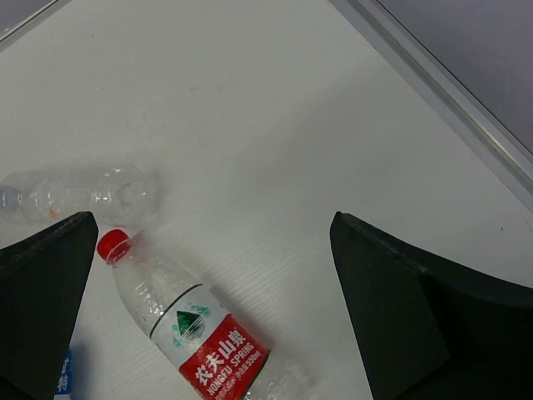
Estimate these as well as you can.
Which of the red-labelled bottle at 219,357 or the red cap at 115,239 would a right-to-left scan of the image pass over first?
the red-labelled bottle
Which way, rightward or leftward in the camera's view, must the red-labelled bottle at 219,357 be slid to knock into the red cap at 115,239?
leftward
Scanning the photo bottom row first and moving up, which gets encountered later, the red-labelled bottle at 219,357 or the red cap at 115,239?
the red cap
